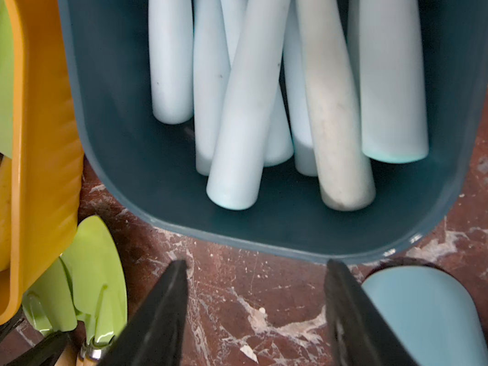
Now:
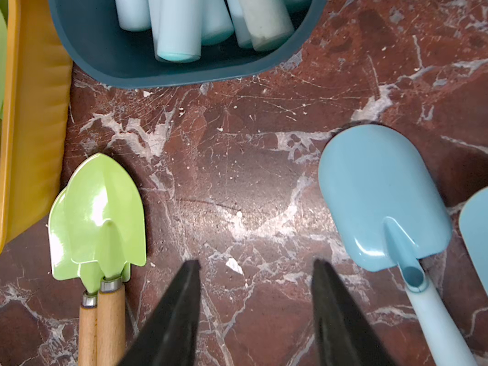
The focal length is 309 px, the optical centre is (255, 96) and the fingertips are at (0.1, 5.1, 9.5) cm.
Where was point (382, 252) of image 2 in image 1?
out of view
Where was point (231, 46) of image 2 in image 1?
[286, 168]
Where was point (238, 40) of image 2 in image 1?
[297, 165]
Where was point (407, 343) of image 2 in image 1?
out of view
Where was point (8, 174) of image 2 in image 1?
[20, 238]
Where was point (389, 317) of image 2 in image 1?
out of view
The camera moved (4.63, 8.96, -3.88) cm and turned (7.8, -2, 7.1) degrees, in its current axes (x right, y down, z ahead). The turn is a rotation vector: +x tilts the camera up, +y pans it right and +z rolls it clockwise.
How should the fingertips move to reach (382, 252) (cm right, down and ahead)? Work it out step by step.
In image 1: out of view, so can't triangulate
Depth ≈ 20.4 cm
Right of the camera ≈ 8.4 cm
Down from the camera ≈ 9.7 cm
Offset = (right, down, depth) − fingertips = (8.4, 9.7, 20.4) − (0.1, 5.1, 9.5) = (8.3, 4.6, 10.9) cm
Between the fingers? no
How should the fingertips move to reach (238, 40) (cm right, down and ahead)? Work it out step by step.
In image 1: (297, 165)
Lens distortion: small
With the camera's turn undone = (297, 165) rotated by (-7.8, 2, -7.1) degrees = (321, 205)
Disparity in y = 205 − 40 = 165 px
Pixels from centre = 205 − 96 = 109 px
Depth = (focal length × move down − pixels from centre × move ahead) / disparity = (309 × 8.96 − 109 × (-3.88)) / 165 = (2768.64 − (-422.92)) / 165 = 3191.56 / 165 = 19.3 cm
Right of the camera ≈ -1.1 cm
Down from the camera ≈ -3.2 cm
Offset = (right, down, depth) − fingertips = (-1.1, -3.2, 19.3) − (0.1, 5.1, 9.5) = (-1.2, -8.3, 9.8) cm
Between the fingers? no
